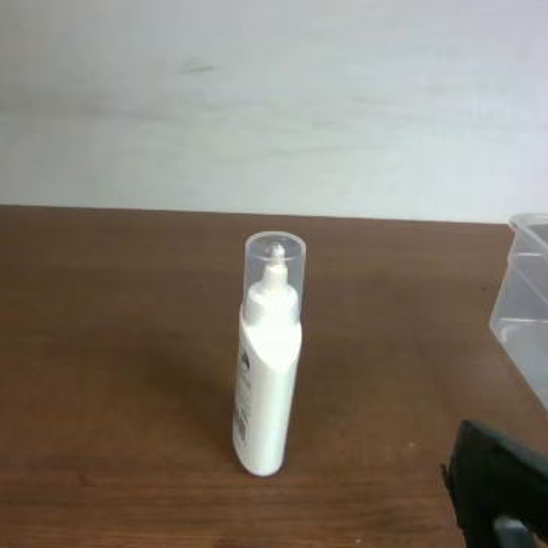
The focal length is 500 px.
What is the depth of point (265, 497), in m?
0.278
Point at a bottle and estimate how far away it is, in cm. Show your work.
Pixel: (270, 329)
Edges: (239, 352), (298, 355)
Apparent span = √((298 - 239)² + (355 - 352)²) = 59 px
Real span ≈ 3.0 cm
Depth = focal length × real span / apparent span = 500 × 3.0 / 59 = 25.4 cm
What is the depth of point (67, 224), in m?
0.578
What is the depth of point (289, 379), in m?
0.250
